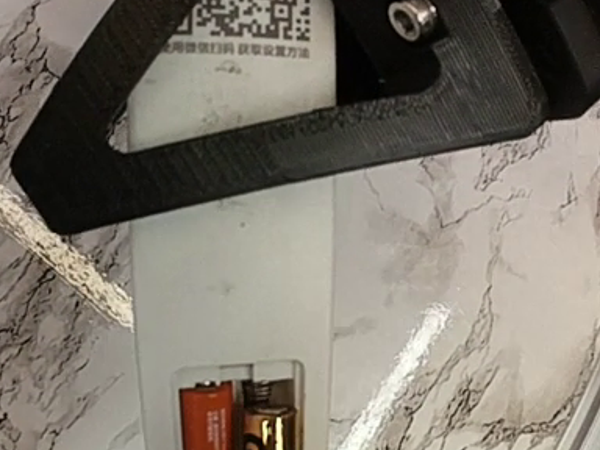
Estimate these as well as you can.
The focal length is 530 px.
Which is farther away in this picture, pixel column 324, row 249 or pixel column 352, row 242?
Pixel column 352, row 242.
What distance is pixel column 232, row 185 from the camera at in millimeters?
Around 77 millimeters.
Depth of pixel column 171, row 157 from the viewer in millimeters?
Around 74 millimeters.
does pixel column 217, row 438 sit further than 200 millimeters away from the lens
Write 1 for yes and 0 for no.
0
